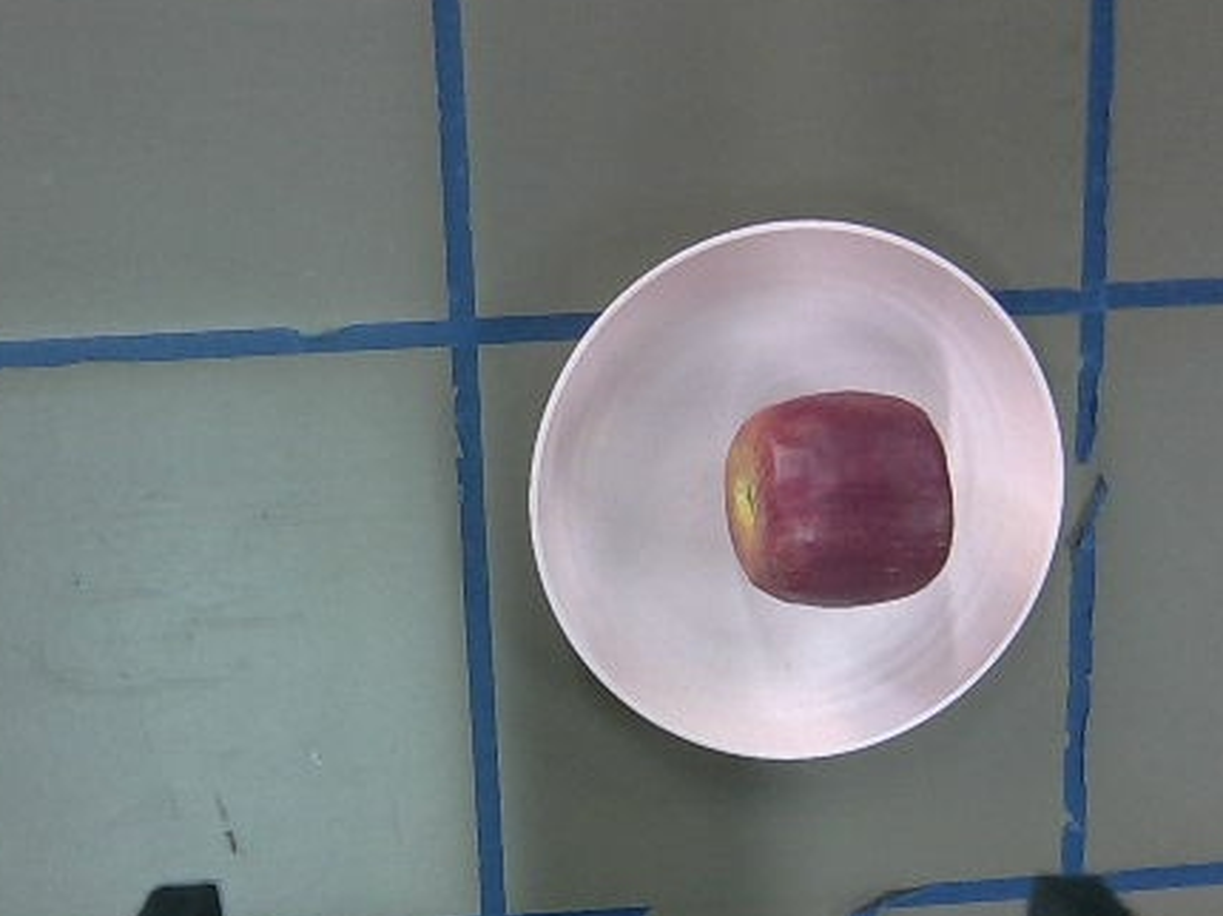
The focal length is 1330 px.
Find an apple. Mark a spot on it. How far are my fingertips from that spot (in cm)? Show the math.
Where the fingertips would meet: at (622, 913), depth ≈ 15.9 cm
Apple: at (843, 499), depth ≈ 42.9 cm
Forward = object depth - fingertip depth = 42.9 - 15.9 = 27.0 cm
Right of the fingertips ≈ 9.1 cm
Down from the fingertips ≈ -6.8 cm
Distance = √(forward² + right² + down²) = √(27.0² + 9.1² + (-6.8)²) = 29.3 cm
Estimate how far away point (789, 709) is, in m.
0.509
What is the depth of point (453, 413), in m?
0.494
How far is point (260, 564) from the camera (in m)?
0.501
